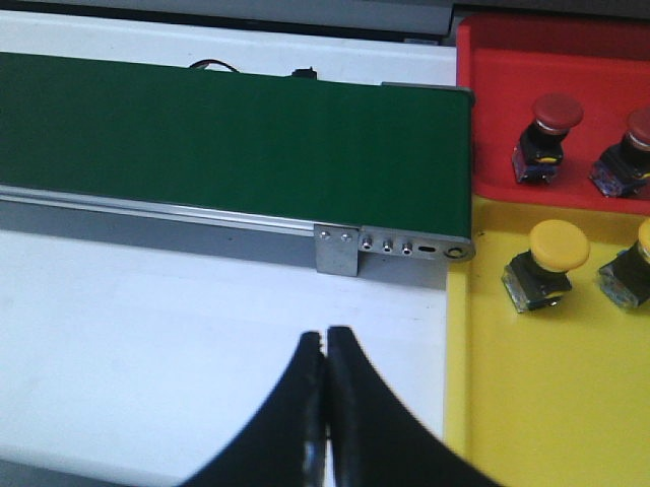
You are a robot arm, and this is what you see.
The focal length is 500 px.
In this image, the depth of the surface at column 196, row 206 is roughly 364 millimeters.
In this image, the depth of the surface at column 300, row 56 is roughly 563 millimeters.
In this image, the depth of the surface at column 204, row 235 is roughly 434 millimeters.
In this image, the depth of the surface at column 242, row 109 is roughly 418 millimeters.
In this image, the depth of the surface at column 456, row 167 is roughly 376 millimeters.
